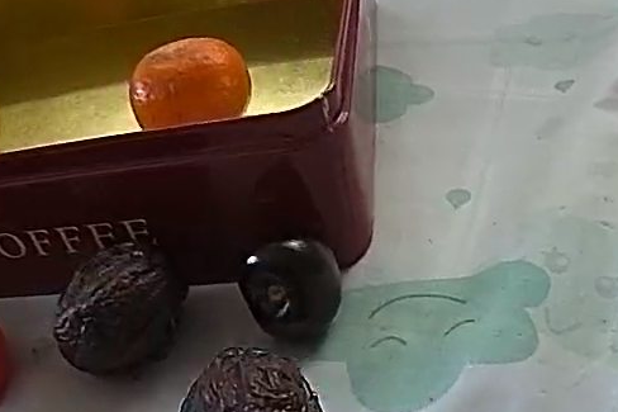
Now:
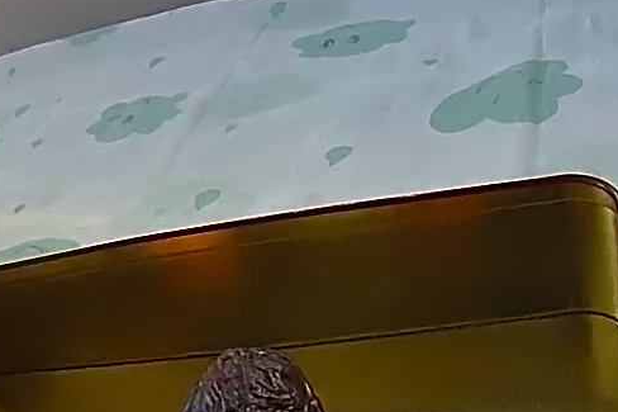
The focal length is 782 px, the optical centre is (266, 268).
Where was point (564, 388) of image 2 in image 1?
[326, 20]
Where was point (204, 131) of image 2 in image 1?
out of view
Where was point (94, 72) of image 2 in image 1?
out of view
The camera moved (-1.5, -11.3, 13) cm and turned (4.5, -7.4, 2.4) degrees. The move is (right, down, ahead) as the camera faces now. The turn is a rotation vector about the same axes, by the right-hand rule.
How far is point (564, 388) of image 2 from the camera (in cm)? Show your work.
Match in image 1: (326, 20)
Lens distortion: too large to triangulate
Estimated depth: about 19.3 cm
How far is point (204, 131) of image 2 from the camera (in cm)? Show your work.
Match in image 1: out of view, so can't triangulate
Estimated depth: about 38.1 cm
